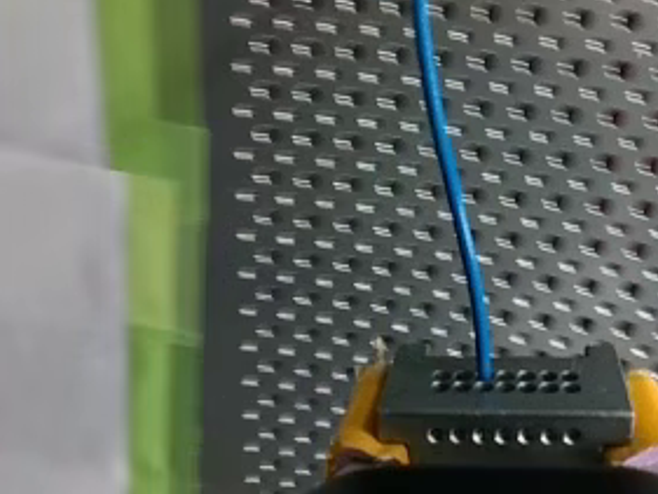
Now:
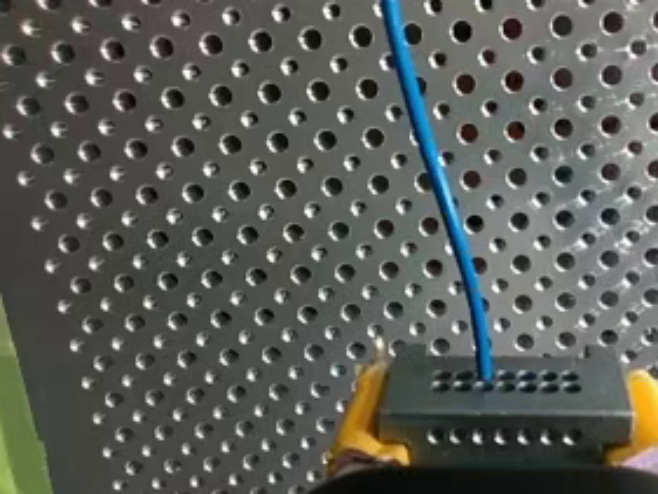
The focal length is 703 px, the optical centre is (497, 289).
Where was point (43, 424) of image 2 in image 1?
[207, 412]
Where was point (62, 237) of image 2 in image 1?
[264, 250]
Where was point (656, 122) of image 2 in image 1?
out of view
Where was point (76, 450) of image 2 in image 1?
[230, 440]
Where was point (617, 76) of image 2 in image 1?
out of view
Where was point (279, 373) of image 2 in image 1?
hidden
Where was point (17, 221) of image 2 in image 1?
[229, 231]
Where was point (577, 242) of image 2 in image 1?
out of view
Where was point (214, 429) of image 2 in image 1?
hidden
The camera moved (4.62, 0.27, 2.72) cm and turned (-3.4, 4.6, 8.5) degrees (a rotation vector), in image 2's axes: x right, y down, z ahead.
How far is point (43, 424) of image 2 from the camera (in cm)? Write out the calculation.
Match in image 1: (207, 412)
Lens distortion: small
Without the rotation = (207, 412) rotated by (3.4, -4.6, -8.5) degrees = (161, 420)
Shift in x = 161 - 43 = 118 px
Pixels from centre = 161 - 497 = -336 px
Depth = (focal length * move right - pixels from centre * move ahead) / shift = (703 * 4.62 - (-336) * 2.72) / 118 = (3247.86 - (-913.92)) / 118 = 4161.78 / 118 = 35.3 cm
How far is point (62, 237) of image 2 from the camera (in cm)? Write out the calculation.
Match in image 1: (264, 250)
Lens distortion: small
Without the rotation = (264, 250) rotated by (3.4, -4.6, -8.5) degrees = (192, 247)
Shift in x = 192 - 62 = 130 px
Pixels from centre = 192 - 497 = -305 px
Depth = (focal length * move right - pixels from centre * move ahead) / shift = (703 * 4.62 - (-305) * 2.72) / 130 = (3247.86 - (-829.6)) / 130 = 4077.46 / 130 = 31.4 cm
